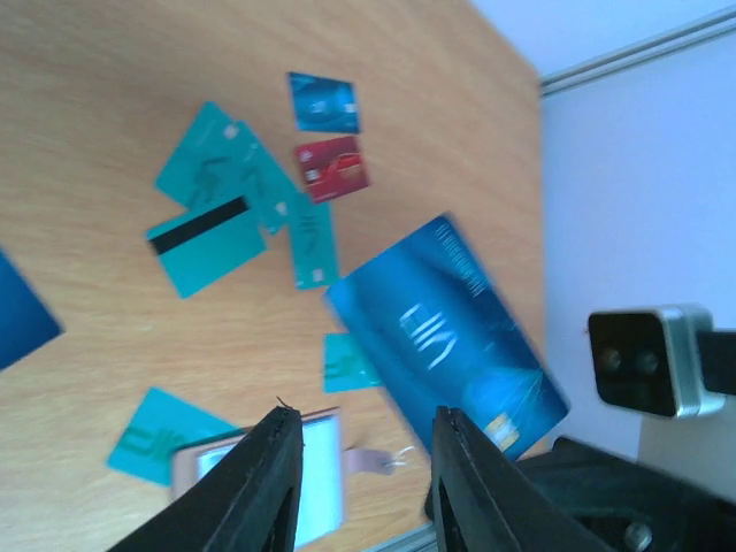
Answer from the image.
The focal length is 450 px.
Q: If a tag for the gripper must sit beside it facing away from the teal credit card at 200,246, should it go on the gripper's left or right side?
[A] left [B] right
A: B
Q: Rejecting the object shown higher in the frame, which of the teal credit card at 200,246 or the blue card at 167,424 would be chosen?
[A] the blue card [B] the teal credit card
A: A
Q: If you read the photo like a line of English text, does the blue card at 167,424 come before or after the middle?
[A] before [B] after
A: A
